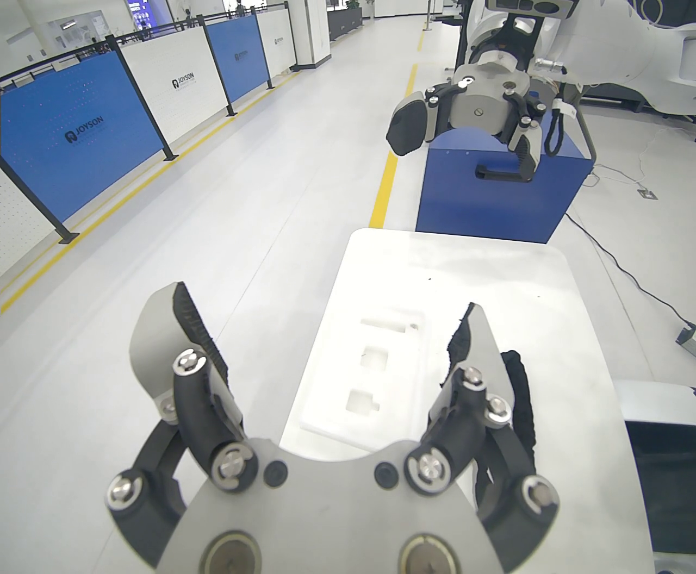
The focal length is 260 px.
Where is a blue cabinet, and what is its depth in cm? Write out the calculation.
Pixel: (490, 201)
Edges: (424, 176), (578, 191)
Span in pixels = √((578 - 424)² + (191 - 176)²) = 155 px
Physical span ≈ 40.5 cm
Depth = focal length × physical span / span in pixels = 260 × 40.5 / 155 = 67.9 cm
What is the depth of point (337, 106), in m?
3.403
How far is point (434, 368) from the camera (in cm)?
52.2
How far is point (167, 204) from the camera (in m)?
2.247
